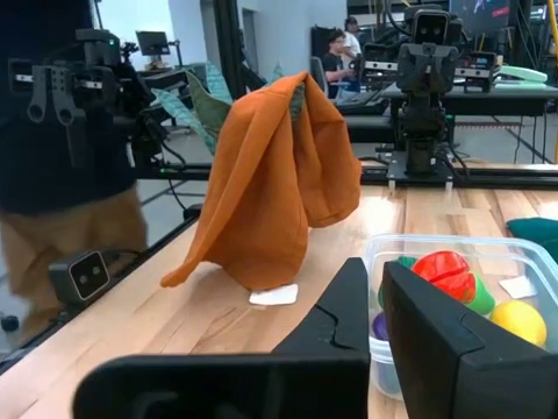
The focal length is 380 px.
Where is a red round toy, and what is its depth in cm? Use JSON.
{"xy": [443, 268], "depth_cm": 30.6}
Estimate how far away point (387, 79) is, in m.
0.564
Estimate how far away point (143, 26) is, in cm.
428.0
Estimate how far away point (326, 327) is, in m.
0.067
